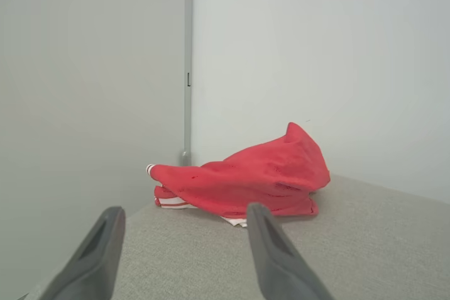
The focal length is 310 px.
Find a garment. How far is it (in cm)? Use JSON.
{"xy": [273, 173], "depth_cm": 35.3}
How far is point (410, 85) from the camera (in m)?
0.589
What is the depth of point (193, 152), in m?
0.964
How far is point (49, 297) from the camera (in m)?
0.070
